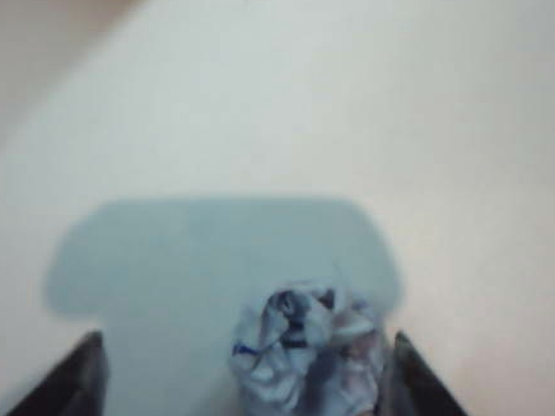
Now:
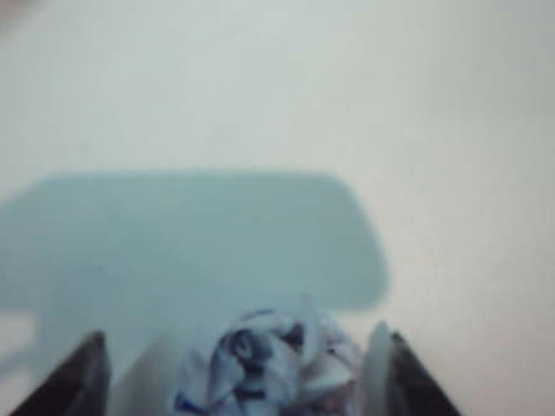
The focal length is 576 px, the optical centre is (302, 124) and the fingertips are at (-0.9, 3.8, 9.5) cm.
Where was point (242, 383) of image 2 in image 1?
[287, 333]
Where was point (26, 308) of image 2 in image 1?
[94, 314]
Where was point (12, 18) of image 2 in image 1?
[90, 49]
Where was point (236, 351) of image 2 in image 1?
[281, 308]
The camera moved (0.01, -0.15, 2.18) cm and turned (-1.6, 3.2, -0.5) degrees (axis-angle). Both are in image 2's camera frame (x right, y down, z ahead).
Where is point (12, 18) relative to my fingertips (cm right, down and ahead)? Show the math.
In image 1: (90, 49)
Lens distortion: small
With the camera's turn undone = (90, 49) rotated by (1.6, -3.2, 0.5) degrees = (52, 29)
Parallax in x = 52 - 12 = 40 px
Pixels from centre = 52 - 302 = -250 px
Depth = (focal length × move right - pixels from centre × move ahead) / parallax = (576 × 0.01 - (-250) × 2.18) / 40 = (5.76 - (-545)) / 40 = 550.76 / 40 = 13.8 cm
Right of the camera = (x - centre x) × depth / focal length = (12 - 302) × 13.8 / 576 = -6.9 cm
Down from the camera = (y - centre y) × depth / focal length = (18 - 124) × 13.8 / 576 = -2.5 cm
From the fingertips = (right, down, depth) - fingertips = (-6.9, -2.5, 13.8) - (-0.9, 3.8, 9.5) = (-6.0, -6.3, 4.3) cm
Between the fingers? no
